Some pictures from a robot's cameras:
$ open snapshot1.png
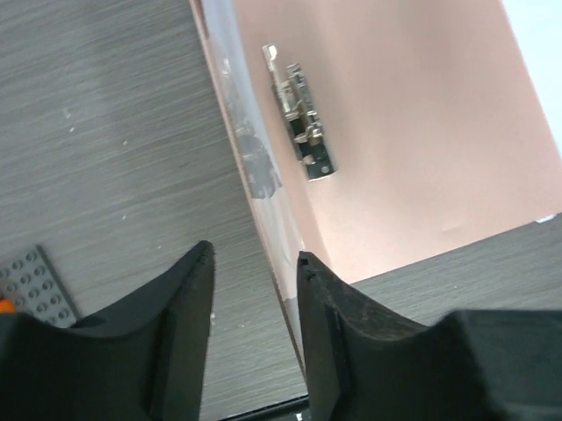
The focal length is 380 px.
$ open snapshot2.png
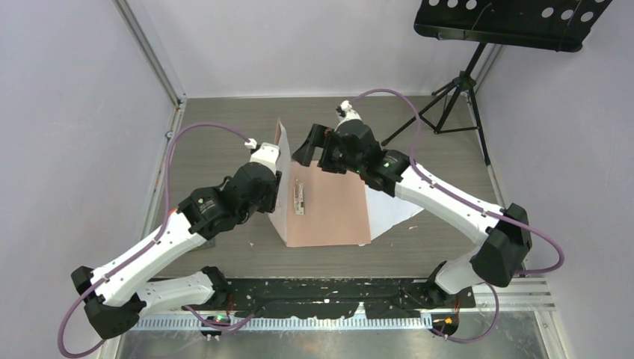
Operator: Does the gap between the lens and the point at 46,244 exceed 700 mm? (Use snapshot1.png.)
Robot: no
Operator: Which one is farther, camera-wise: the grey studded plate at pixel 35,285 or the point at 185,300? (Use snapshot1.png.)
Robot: the grey studded plate at pixel 35,285
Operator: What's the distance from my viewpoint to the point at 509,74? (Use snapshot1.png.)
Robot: about 371 mm
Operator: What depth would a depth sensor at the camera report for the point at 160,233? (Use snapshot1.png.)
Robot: about 366 mm
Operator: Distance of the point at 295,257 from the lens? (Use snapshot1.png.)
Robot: about 371 mm
